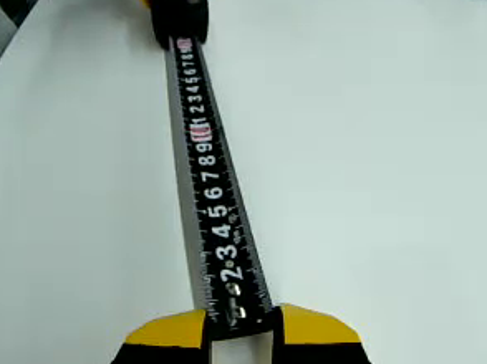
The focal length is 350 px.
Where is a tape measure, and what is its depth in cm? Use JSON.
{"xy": [226, 263], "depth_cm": 12.6}
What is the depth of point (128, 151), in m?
0.19
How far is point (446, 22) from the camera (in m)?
0.32
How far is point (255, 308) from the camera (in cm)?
11.3
